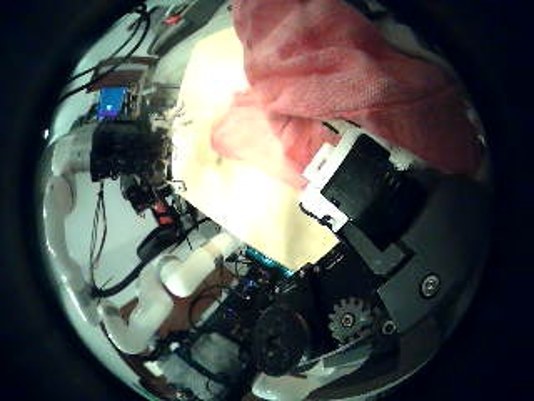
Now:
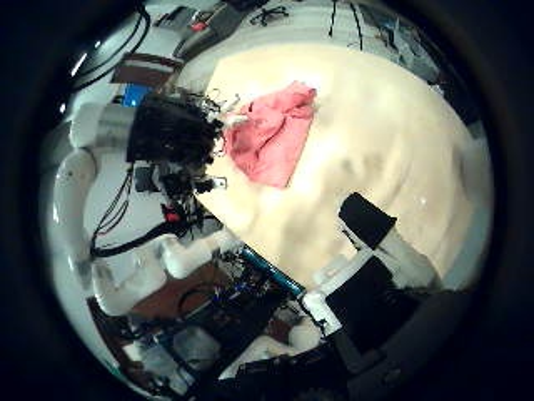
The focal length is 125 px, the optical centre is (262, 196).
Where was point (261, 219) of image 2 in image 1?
[264, 218]
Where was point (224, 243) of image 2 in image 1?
[225, 247]
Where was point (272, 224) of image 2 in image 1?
[279, 223]
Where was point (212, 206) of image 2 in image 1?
[205, 207]
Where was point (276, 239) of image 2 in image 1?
[284, 239]
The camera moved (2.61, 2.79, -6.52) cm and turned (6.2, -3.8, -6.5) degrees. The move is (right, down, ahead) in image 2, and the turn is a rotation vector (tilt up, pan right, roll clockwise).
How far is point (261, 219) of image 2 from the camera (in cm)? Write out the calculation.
Same point in image 1: (264, 218)
Lens distortion: small
Corrected for the turn = (264, 218) rotated by (-6.2, 3.8, 6.5) degrees = (269, 233)
Parallax in y = 233 - 219 = 14 px
Pixels from centre = 233 - 196 = 37 px
Depth = (focal length × move down - pixels from centre × move ahead) / parallax = (125 × 2.79 - 37 × (-6.52)) / 14 = (348.75 - (-241.24)) / 14 = 589.99 / 14 = 42.1 cm
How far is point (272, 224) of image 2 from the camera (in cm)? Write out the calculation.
Same point in image 1: (279, 223)
Lens distortion: small
Corrected for the turn = (279, 223) rotated by (-6.2, 3.8, 6.5) degrees = (284, 240)
Parallax in y = 240 - 224 = 16 px
Pixels from centre = 240 - 196 = 44 px
Depth = (focal length × move down - pixels from centre × move ahead) / parallax = (125 × 2.79 - 44 × (-6.52)) / 16 = (348.75 - (-286.88)) / 16 = 635.63 / 16 = 39.7 cm
